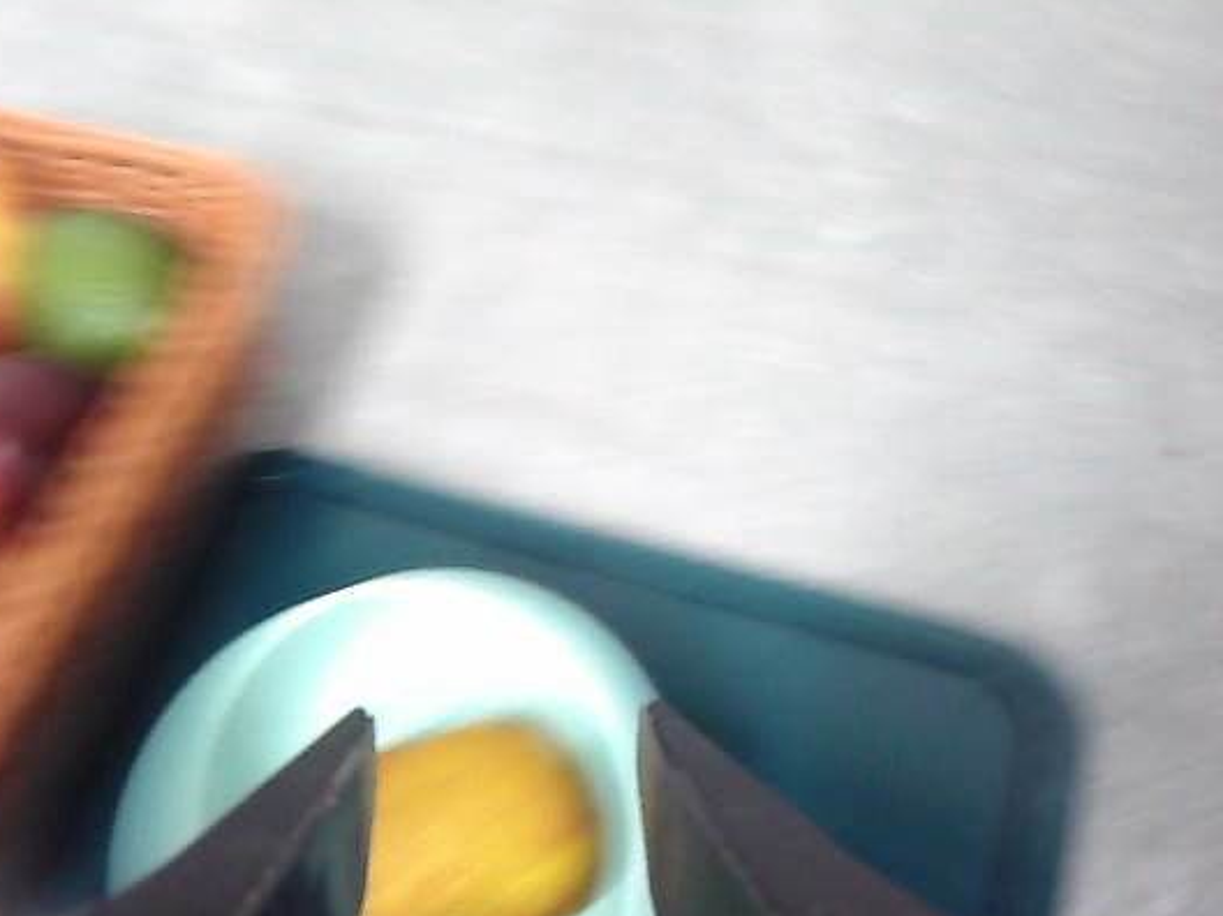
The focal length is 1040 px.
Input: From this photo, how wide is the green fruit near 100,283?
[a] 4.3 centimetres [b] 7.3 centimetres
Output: a
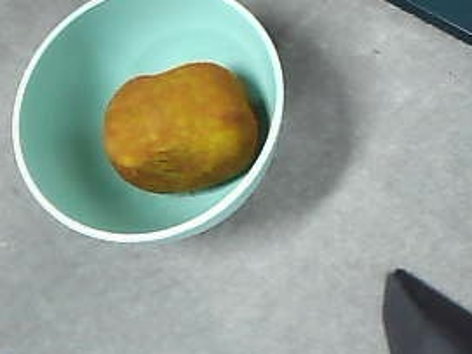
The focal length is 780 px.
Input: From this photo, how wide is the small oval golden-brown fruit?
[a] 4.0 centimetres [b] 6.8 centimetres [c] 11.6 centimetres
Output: b
